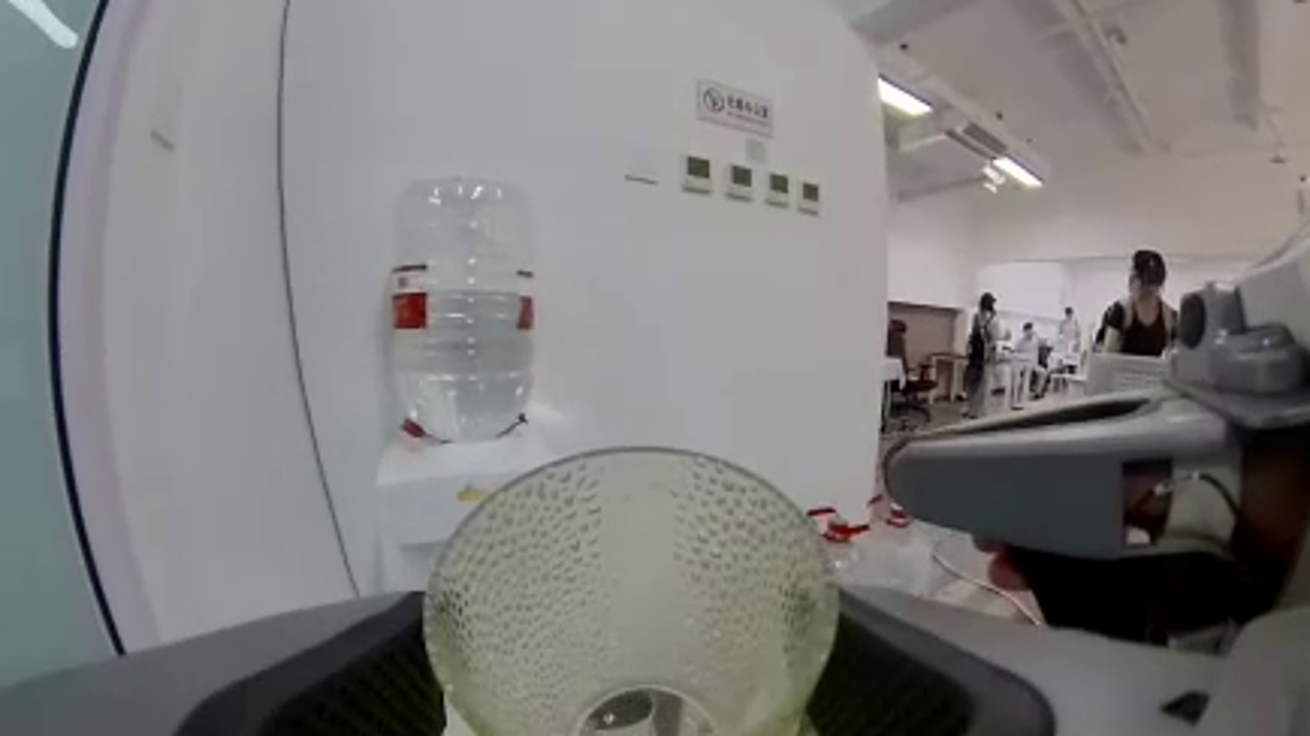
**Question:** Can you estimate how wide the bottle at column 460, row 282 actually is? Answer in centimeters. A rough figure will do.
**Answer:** 23cm

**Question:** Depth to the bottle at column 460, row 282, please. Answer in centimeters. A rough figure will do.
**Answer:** 69cm

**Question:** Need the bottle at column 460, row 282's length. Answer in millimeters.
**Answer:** 434mm

